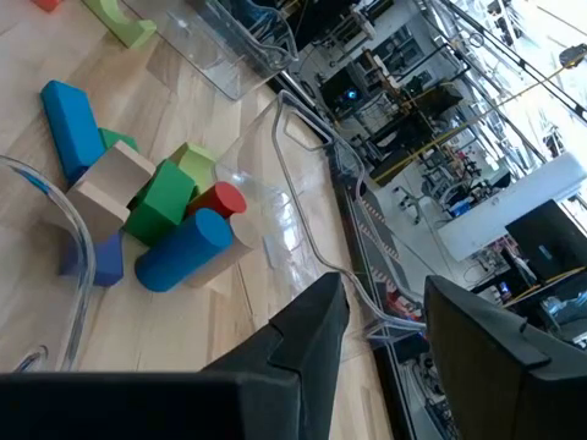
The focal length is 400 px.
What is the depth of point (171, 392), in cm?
3.4
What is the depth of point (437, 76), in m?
4.561
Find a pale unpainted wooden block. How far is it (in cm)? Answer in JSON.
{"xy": [120, 172], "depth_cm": 24.7}
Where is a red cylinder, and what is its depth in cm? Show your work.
Location: (221, 197)
Edge pixels: (194, 198), (244, 201)
Apparent span = sqrt((244 - 194)**2 + (201 - 198)**2) = 50 px
Physical span ~ 3.6 cm
Distance from the camera = focal length * physical span / apparent span = 400 * 3.6 / 50 = 28.8 cm
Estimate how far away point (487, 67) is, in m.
4.500
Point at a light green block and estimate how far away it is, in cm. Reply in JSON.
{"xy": [135, 31], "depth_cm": 39.9}
